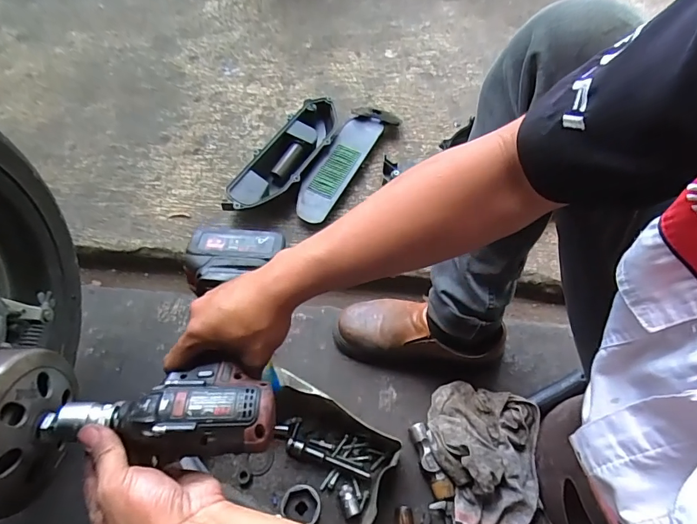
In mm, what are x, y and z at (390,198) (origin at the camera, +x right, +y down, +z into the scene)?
(37, -55, 363)

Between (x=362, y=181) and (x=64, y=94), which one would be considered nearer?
(x=362, y=181)

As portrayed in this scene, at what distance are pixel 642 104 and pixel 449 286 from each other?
37.7 centimetres

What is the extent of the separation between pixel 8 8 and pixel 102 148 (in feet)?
2.615

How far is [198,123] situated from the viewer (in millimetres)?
1075

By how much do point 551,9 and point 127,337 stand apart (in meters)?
0.774

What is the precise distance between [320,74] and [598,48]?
909mm

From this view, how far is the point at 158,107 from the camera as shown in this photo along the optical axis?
109.2 cm

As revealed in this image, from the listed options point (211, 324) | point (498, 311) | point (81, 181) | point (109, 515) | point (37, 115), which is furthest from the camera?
point (37, 115)

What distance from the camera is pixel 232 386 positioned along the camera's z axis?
0.390m

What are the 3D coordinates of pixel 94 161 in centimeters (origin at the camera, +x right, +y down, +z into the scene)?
(-60.6, -24.1, 102.0)

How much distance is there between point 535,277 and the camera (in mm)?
832

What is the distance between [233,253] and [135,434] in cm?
20.1

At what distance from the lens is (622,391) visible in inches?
11.84

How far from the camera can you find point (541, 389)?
0.677 m

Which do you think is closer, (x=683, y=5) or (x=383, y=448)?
(x=683, y=5)

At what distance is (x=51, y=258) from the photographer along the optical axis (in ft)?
1.935

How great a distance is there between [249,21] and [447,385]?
1221mm

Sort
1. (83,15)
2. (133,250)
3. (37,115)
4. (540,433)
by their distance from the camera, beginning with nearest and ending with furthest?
1. (540,433)
2. (133,250)
3. (37,115)
4. (83,15)

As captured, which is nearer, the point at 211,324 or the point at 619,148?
the point at 619,148

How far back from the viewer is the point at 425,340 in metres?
0.631

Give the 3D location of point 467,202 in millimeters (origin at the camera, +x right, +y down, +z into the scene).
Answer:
(99, -49, 342)

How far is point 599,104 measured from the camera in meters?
0.252
